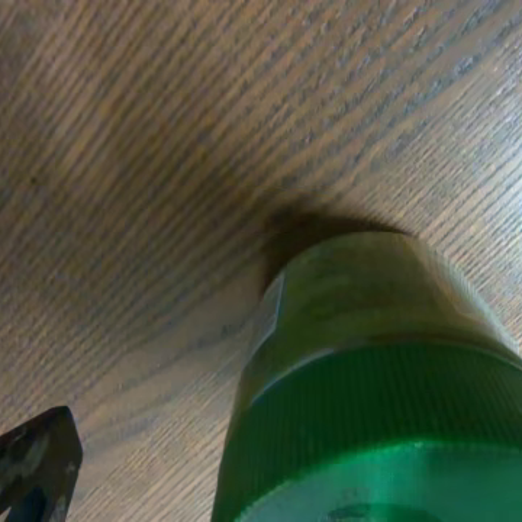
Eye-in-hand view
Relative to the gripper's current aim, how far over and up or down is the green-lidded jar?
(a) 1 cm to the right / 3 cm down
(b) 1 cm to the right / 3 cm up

(b) 1 cm to the right / 3 cm up

